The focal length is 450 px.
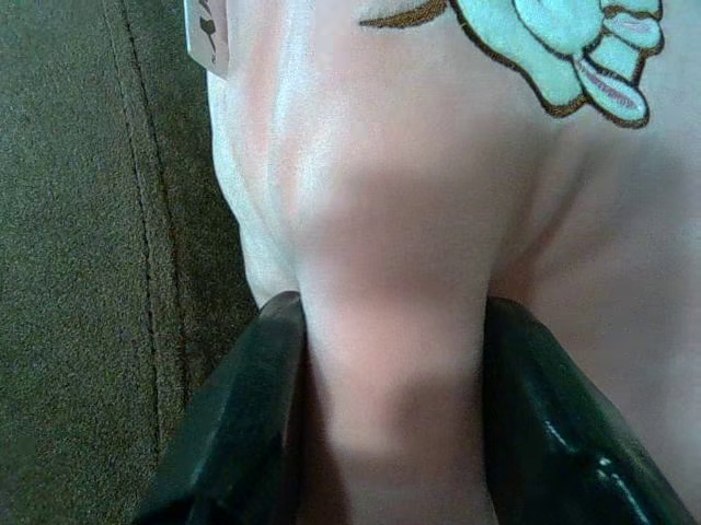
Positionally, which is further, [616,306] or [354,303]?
[616,306]

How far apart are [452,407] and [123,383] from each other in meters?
0.10

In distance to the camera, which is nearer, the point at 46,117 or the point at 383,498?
the point at 383,498

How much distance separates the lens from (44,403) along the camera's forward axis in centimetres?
12.6

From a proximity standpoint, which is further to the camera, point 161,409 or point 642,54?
point 161,409

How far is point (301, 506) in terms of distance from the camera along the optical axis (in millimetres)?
75

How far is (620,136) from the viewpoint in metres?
0.09

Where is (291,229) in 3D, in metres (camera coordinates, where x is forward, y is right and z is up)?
(0.078, -0.011, 0.006)

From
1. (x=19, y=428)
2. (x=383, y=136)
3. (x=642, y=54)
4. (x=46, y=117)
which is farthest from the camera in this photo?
(x=46, y=117)

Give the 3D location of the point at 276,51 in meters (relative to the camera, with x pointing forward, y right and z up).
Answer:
(0.084, -0.015, 0.040)

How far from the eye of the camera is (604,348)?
9.7 cm

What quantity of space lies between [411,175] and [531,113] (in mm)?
25

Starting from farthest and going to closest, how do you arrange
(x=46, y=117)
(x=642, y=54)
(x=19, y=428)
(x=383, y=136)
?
(x=46, y=117) > (x=19, y=428) > (x=642, y=54) > (x=383, y=136)

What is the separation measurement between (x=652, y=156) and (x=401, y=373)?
0.07 meters

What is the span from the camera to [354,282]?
0.240 feet

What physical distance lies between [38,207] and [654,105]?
0.593 feet

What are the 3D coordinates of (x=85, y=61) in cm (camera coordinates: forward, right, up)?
(17.7, -10.8, 8.2)

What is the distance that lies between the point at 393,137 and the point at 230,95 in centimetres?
5.1

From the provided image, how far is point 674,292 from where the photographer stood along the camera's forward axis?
0.321 ft

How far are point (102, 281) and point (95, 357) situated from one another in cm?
2.5

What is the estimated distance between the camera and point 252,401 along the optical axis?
0.207 ft

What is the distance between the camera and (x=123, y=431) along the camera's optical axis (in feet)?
0.42

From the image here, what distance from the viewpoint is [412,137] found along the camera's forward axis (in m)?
0.07
